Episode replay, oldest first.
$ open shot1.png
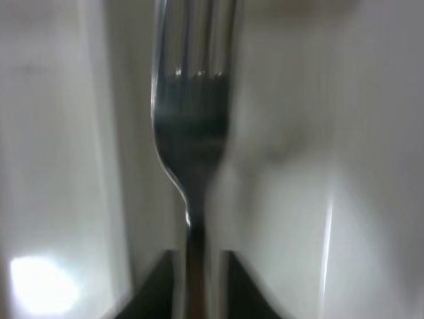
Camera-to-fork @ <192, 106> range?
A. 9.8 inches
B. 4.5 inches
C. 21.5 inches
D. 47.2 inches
B. 4.5 inches
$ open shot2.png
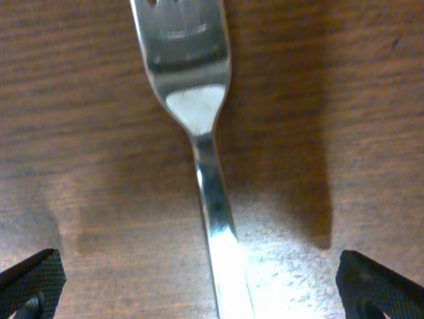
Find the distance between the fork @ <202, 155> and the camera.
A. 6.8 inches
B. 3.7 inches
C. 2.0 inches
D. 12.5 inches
B. 3.7 inches
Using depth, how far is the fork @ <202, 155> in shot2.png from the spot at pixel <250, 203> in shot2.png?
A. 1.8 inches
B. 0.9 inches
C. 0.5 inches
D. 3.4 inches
B. 0.9 inches
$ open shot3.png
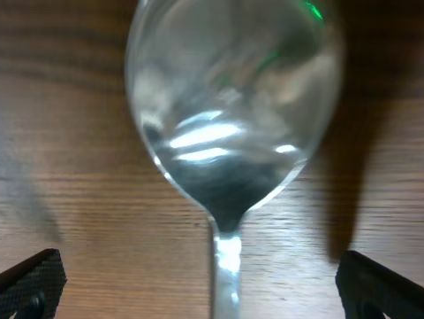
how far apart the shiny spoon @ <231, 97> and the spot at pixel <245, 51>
0.4 inches.
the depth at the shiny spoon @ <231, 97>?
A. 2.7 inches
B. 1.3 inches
A. 2.7 inches
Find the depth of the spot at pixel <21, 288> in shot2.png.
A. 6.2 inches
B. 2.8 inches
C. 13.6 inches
B. 2.8 inches
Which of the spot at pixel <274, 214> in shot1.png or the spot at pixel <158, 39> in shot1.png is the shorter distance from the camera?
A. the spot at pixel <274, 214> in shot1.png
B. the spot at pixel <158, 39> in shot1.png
B. the spot at pixel <158, 39> in shot1.png
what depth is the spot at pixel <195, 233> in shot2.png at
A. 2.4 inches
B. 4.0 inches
B. 4.0 inches
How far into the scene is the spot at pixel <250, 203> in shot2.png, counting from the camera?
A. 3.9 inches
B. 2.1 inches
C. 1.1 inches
A. 3.9 inches
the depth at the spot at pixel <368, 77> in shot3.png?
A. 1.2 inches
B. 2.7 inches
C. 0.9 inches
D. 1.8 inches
B. 2.7 inches
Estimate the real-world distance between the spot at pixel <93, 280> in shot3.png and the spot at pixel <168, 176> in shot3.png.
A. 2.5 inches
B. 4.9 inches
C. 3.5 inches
A. 2.5 inches
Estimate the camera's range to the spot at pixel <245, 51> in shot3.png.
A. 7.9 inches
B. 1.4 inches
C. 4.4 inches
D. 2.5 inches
D. 2.5 inches
